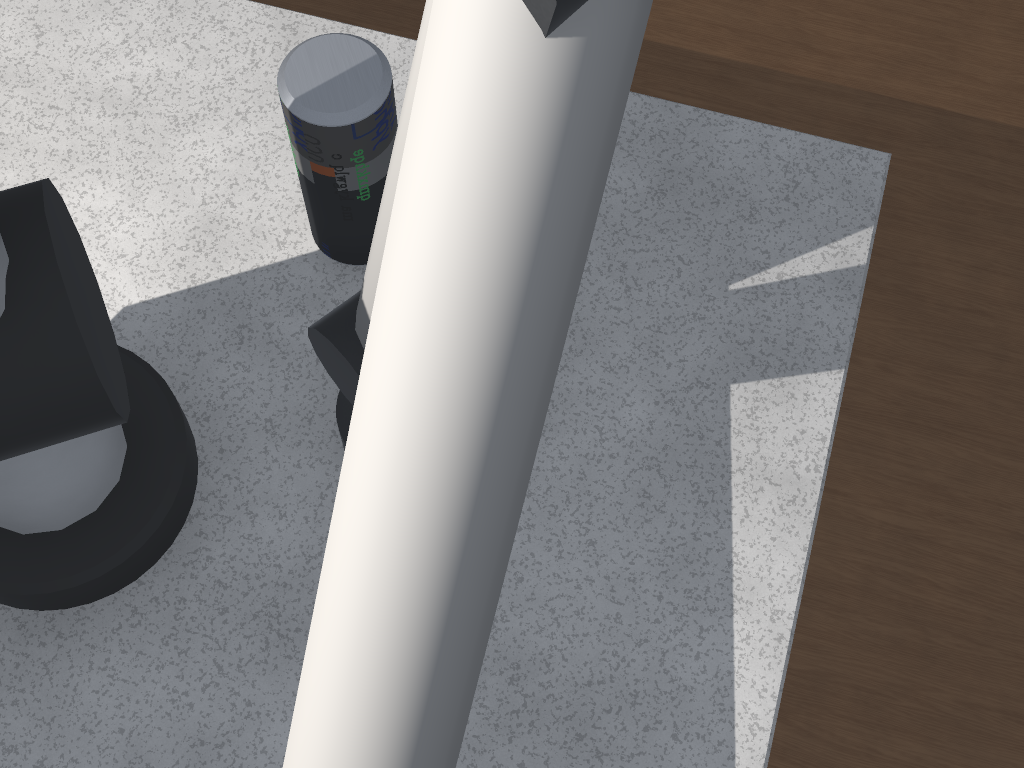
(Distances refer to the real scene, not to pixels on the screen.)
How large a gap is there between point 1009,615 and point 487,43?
133.1 centimetres

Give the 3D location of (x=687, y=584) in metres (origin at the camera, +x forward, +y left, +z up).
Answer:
(0.651, -0.085, -0.098)

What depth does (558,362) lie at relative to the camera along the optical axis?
0.28 metres

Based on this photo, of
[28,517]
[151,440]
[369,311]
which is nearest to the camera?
[369,311]

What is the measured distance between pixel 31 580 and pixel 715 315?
1.203 feet

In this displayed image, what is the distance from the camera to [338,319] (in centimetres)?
56.8

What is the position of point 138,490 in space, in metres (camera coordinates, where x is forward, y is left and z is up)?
(0.632, 0.176, -0.050)

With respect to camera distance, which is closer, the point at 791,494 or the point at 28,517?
the point at 28,517

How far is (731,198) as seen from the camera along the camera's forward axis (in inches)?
29.37

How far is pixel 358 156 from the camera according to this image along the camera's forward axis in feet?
2.07

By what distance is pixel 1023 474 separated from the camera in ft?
4.90

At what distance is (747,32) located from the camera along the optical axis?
175.4 cm

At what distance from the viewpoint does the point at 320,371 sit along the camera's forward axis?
698mm

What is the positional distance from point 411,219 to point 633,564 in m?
0.42

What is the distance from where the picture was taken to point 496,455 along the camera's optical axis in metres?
0.28

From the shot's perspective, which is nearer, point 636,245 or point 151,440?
point 151,440

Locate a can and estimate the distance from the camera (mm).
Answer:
(340, 137), 615 mm

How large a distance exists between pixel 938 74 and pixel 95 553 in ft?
4.66
